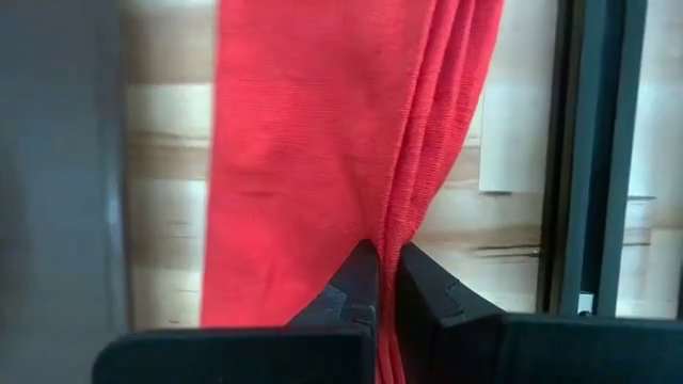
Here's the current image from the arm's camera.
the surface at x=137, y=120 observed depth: 162 mm
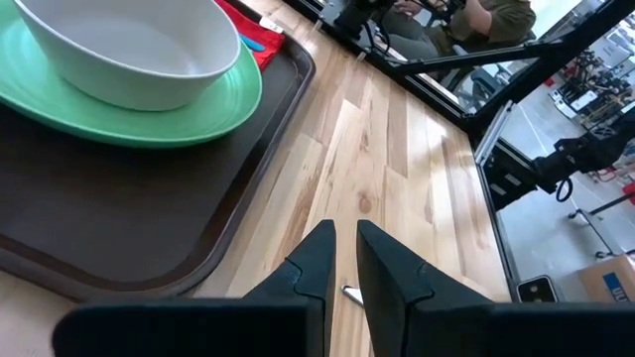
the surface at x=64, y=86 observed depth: 254 mm
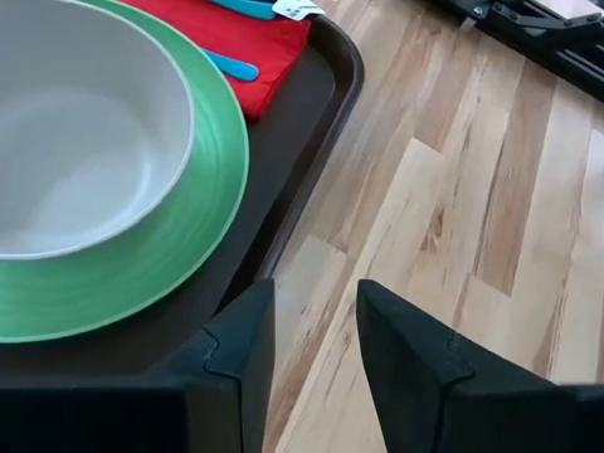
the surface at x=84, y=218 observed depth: 261 mm
